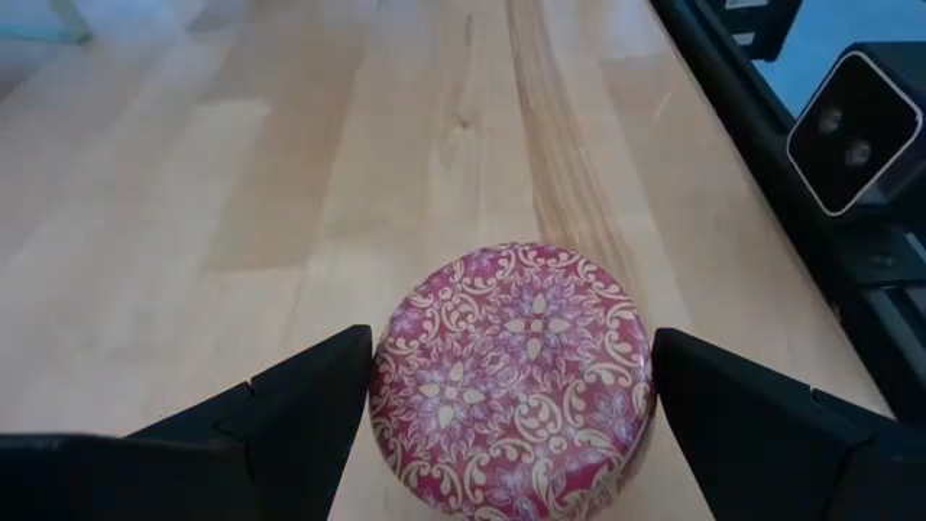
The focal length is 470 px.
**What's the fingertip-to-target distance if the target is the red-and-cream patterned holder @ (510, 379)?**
0.014 metres

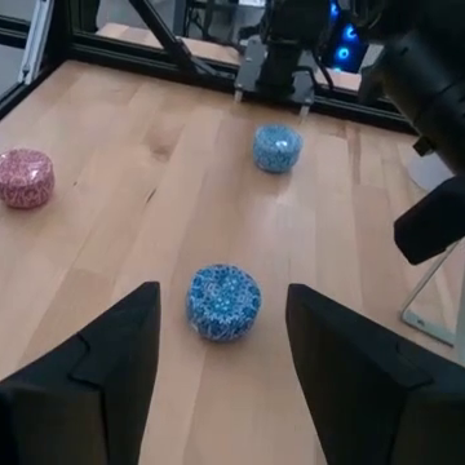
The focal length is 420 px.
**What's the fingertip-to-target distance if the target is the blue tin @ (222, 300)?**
0.238 metres

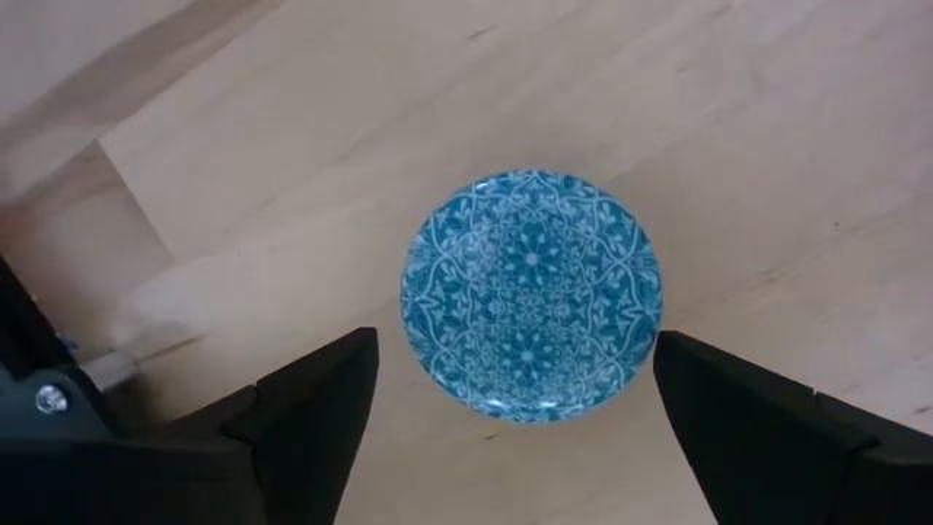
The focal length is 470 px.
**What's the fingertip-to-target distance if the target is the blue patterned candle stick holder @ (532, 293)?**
0.014 metres

